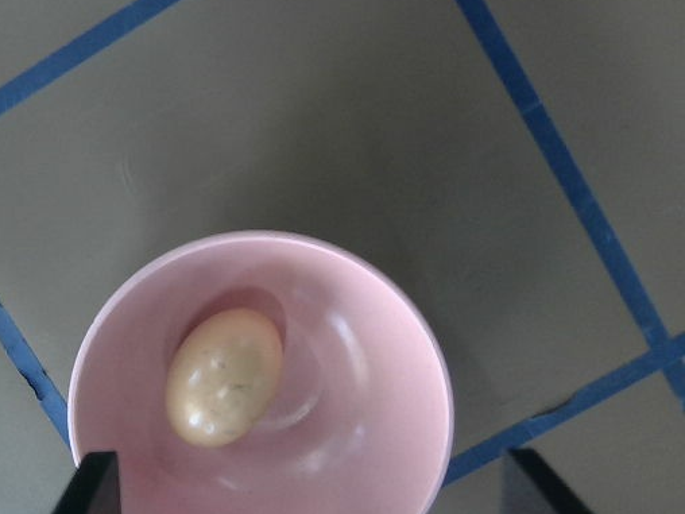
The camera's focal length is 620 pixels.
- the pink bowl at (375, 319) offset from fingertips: Right by 3.2cm / up by 2.0cm / forward by 7.9cm
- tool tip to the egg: 8.7cm
